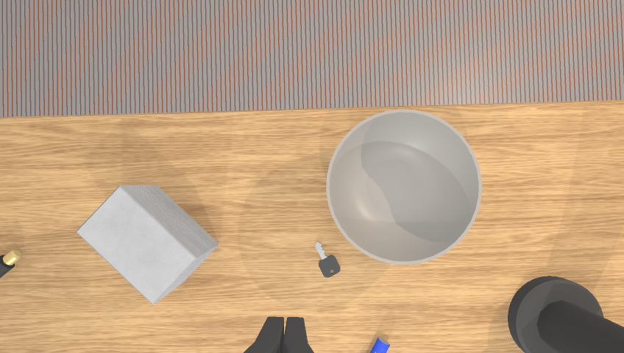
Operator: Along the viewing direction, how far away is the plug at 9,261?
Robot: 41.1 cm
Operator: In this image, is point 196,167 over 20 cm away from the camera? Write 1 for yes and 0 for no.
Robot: 1
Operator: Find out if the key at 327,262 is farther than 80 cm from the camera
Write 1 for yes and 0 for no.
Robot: 0
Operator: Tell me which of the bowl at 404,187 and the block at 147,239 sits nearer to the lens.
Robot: The block
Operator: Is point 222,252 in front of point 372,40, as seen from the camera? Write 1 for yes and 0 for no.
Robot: 1
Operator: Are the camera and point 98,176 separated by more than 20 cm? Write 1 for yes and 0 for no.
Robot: 1
